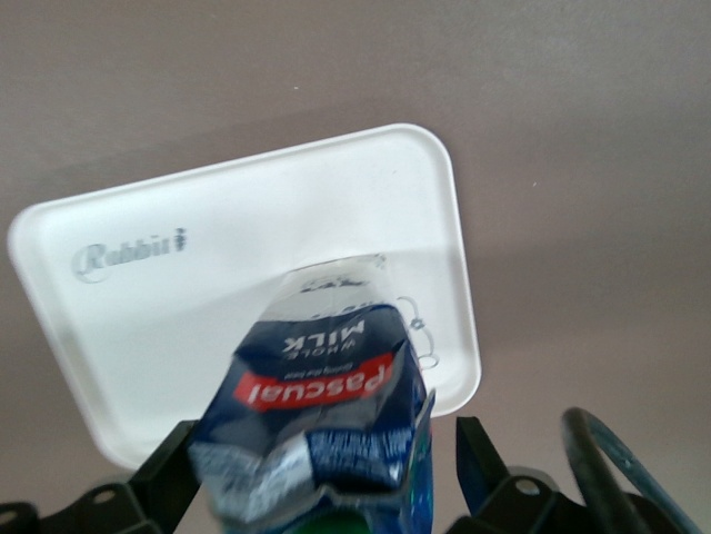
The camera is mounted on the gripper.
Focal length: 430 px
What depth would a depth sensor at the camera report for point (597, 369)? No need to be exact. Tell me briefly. The distance between the lens and point (597, 369) is 342 millimeters.
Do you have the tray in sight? yes
